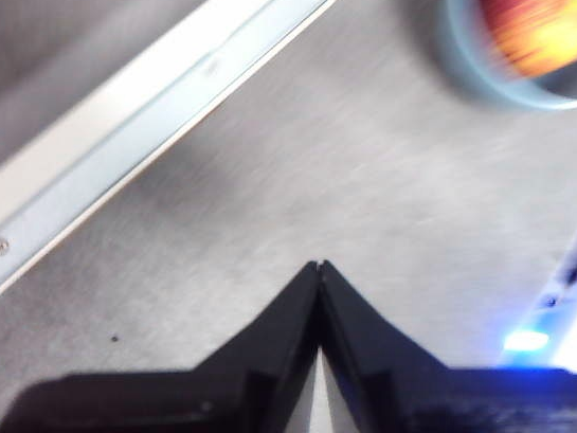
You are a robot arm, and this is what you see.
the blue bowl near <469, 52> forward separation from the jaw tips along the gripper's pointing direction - 18.7 cm
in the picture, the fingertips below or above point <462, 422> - Above
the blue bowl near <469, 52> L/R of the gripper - Right
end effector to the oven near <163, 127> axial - 12.3 cm
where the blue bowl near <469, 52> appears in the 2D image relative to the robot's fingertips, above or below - Above
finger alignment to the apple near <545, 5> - Right by 12.3 cm and up by 6.8 cm
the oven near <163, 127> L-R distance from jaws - Left by 7.6 cm
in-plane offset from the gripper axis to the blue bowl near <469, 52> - Right by 8.8 cm and up by 4.2 cm
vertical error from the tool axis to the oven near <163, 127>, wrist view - Up by 1.3 cm
